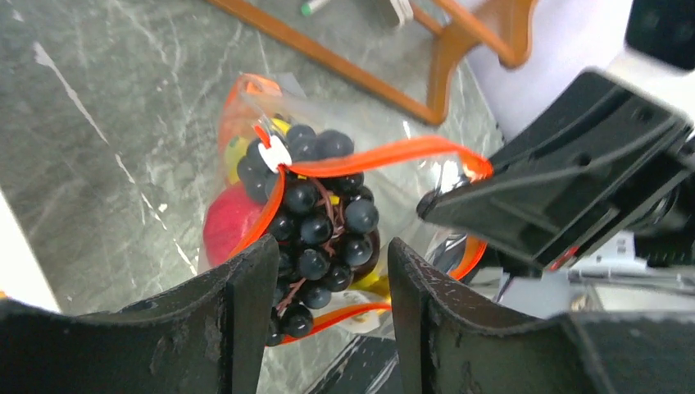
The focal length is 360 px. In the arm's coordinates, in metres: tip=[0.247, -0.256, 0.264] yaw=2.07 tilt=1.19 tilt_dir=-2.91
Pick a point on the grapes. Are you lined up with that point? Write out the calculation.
Grapes: at (315, 222)
Going straight down, the gripper lands at: (292, 246)
Offset right in the image ≈ 0.009 m
Offset up in the image ≈ 0.012 m
Image right, in the arm's axes = (cos(yaw), sin(yaw)) = (cos(2.07), sin(2.07)) = (-0.479, 0.878)
Image up, in the arm's axes = (-sin(yaw), cos(yaw)) = (-0.878, -0.479)
Move = offset right × image right + offset up × image up = 0.009 × (-0.479, 0.878) + 0.012 × (-0.878, -0.479) = (-0.015, 0.002) m
New position = tip + move = (0.247, -0.256) + (-0.015, 0.002) = (0.232, -0.254) m
Length of the move = √((-0.015)² + 0.002²) = 0.015 m
Lined up (within 0.02 m)? 0.015 < 0.02, so yes
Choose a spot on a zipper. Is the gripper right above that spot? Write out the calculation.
Zipper: at (385, 156)
Going straight down, the gripper lands at: (292, 246)
Offset right in the image ≈ 0.027 m
Offset up in the image ≈ 0.042 m
Image right, in the arm's axes = (cos(yaw), sin(yaw)) = (cos(2.07), sin(2.07)) = (-0.479, 0.878)
Image up, in the arm's axes = (-sin(yaw), cos(yaw)) = (-0.878, -0.479)
Move = offset right × image right + offset up × image up = 0.027 × (-0.479, 0.878) + 0.042 × (-0.878, -0.479) = (-0.050, 0.004) m
New position = tip + move = (0.247, -0.256) + (-0.050, 0.004) = (0.197, -0.252) m
Length of the move = √((-0.050)² + 0.004²) = 0.050 m
Lined up (within 0.02 m)? 0.050 ≥ 0.02, so no
